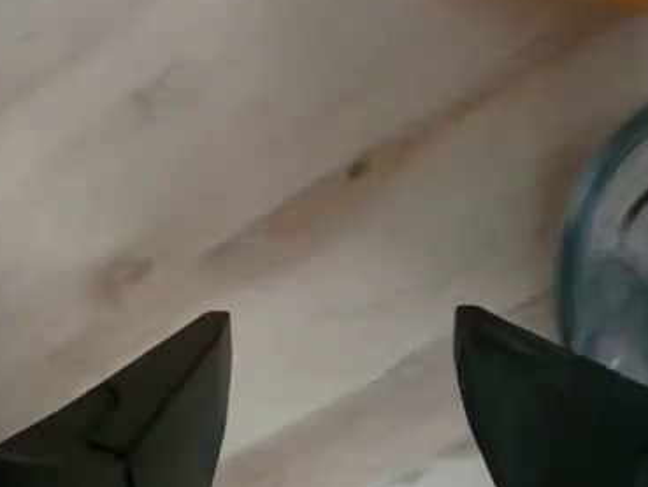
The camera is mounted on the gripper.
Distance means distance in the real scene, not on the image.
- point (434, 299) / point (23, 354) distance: 10 cm.
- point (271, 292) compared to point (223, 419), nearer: Point (223, 419).
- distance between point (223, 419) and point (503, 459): 5 cm.
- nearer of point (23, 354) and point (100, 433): Point (100, 433).
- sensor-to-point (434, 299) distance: 14 cm.
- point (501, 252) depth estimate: 13 cm.
